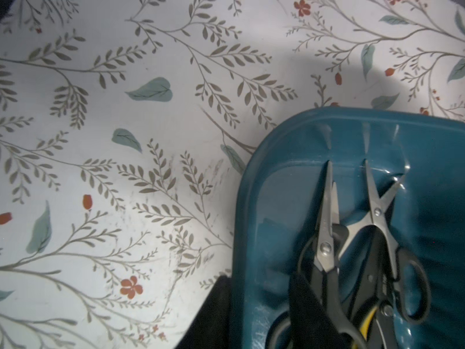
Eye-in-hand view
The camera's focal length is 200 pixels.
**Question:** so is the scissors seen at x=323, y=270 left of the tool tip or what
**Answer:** No.

